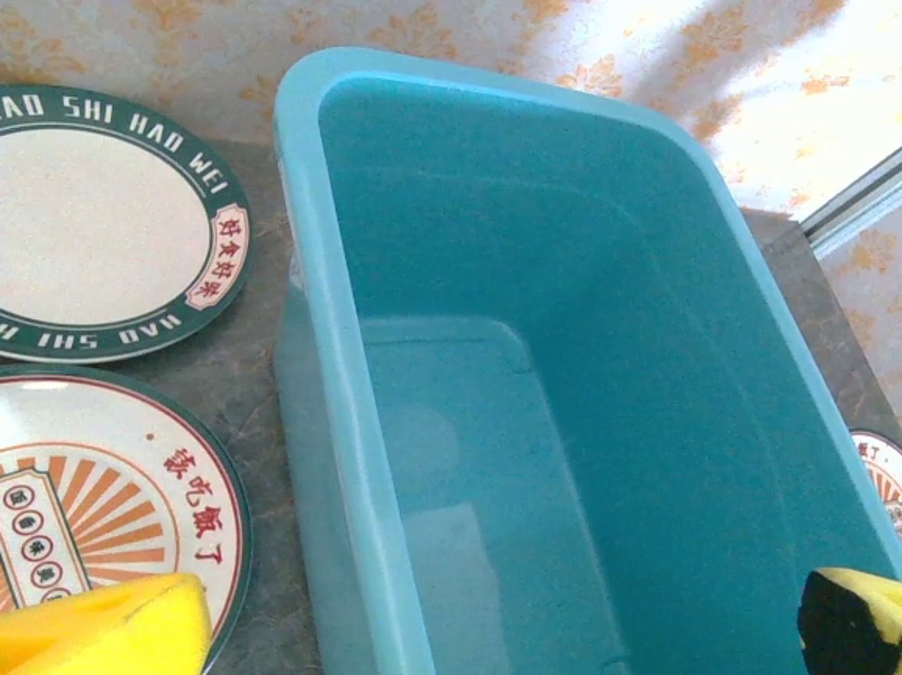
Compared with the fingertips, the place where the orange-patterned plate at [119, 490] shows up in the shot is higher.
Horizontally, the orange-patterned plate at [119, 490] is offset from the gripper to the left.
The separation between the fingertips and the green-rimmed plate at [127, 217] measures 35.9cm.
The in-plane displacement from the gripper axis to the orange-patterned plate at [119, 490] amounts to 18.5cm to the left and 10.7cm down.
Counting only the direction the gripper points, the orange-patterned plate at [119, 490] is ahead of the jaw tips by 17.0cm.
